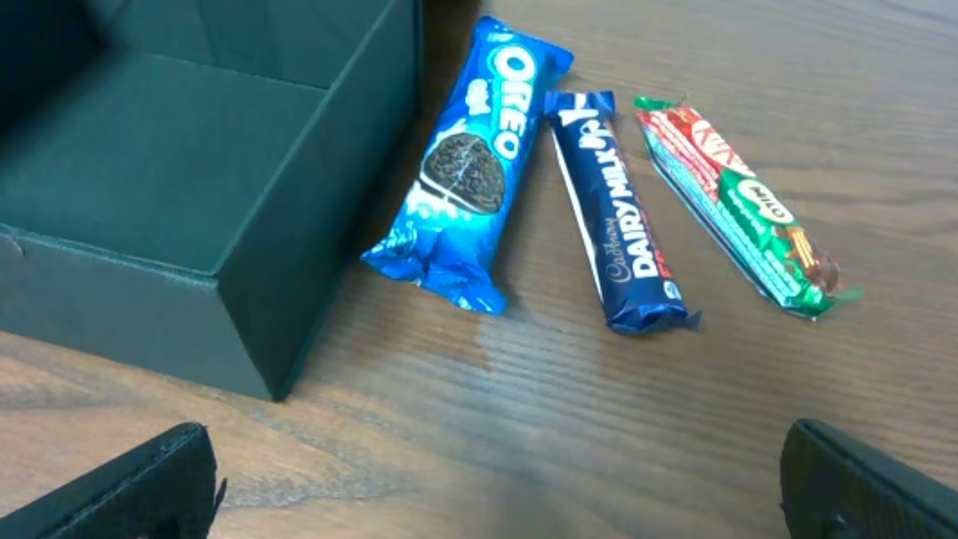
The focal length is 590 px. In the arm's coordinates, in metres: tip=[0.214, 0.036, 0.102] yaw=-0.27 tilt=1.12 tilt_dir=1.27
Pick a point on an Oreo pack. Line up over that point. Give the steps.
Oreo pack: at (435, 248)
Where the gripper would land: below the picture
Offset right in the picture ≈ -0.016 m
Offset up in the picture ≈ 0.109 m
Picture right, in the arm's axes = (cos(yaw), sin(yaw)) = (cos(-0.27), sin(-0.27)) = (0.964, -0.267)
Picture up, in the arm's axes = (-sin(yaw), cos(yaw)) = (0.267, 0.964)
Move = offset right × picture right + offset up × picture up = -0.016 × (0.964, -0.267) + 0.109 × (0.267, 0.964) = (0.014, 0.109) m
Goal = tip + move = (0.214, 0.036) + (0.014, 0.109) = (0.228, 0.145) m
Length of the move = √(0.014² + 0.109²) = 0.110 m
Lined up before the move (within 0.02 m)? 0.110 ≥ 0.02, so no
